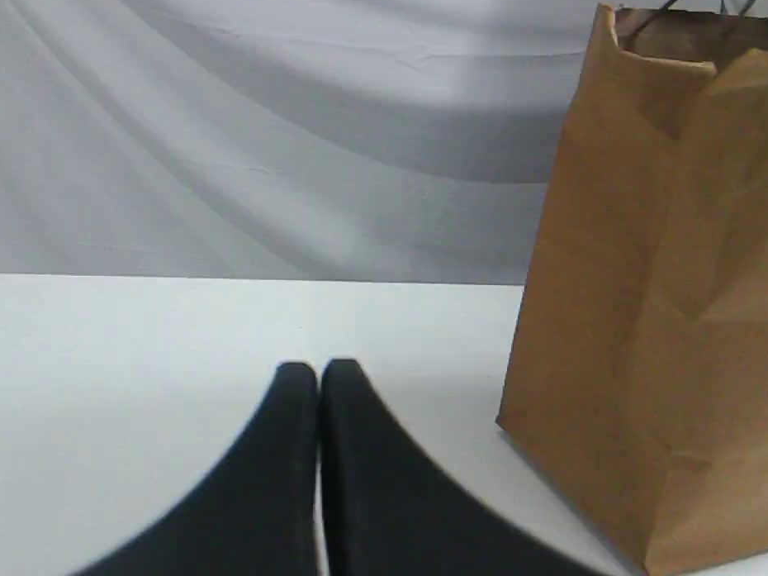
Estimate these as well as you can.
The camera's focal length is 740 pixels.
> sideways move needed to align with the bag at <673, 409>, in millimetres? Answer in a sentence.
Lining my fingers up with the bag at <673, 409> takes a sideways move of 163 mm to the right.
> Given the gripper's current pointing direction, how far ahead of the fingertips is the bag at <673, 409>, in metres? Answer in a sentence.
The axial distance from the jaws to the bag at <673, 409> is 0.181 m.
